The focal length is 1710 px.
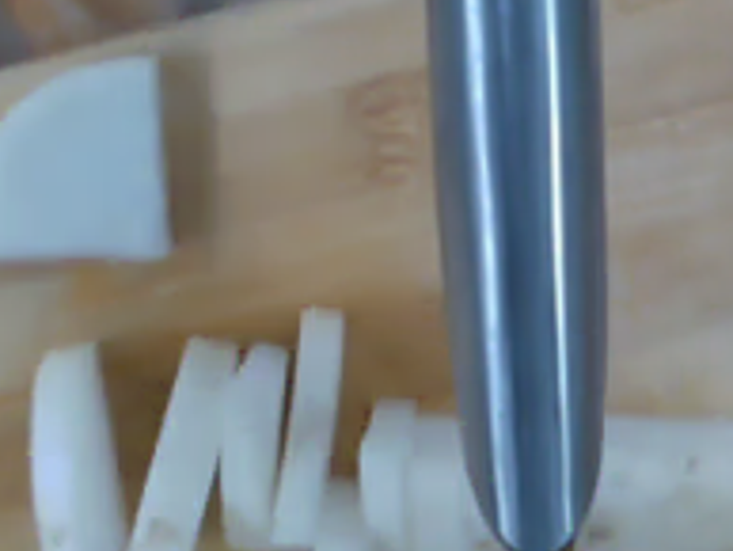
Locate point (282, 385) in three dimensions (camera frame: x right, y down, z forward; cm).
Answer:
(-1.4, 1.9, 30.3)

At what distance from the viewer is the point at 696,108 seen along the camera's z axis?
30.2 centimetres

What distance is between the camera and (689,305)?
30.7 centimetres

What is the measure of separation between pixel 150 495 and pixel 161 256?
47 millimetres

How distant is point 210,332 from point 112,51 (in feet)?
0.18

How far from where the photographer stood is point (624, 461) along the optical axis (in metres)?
0.29

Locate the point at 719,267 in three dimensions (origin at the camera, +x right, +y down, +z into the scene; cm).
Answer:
(6.4, -0.1, 30.5)

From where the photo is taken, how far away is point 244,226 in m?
0.32

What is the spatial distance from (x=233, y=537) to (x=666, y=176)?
9.9 centimetres

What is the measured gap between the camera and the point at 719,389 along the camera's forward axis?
308mm

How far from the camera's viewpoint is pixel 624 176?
305 millimetres

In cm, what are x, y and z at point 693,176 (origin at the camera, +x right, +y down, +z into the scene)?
(5.9, -1.8, 30.4)

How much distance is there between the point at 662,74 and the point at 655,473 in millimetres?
71

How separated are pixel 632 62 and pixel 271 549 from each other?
10.6 cm

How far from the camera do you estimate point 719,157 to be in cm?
30.3

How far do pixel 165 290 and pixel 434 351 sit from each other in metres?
0.05

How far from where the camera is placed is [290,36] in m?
0.31

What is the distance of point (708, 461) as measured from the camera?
298mm
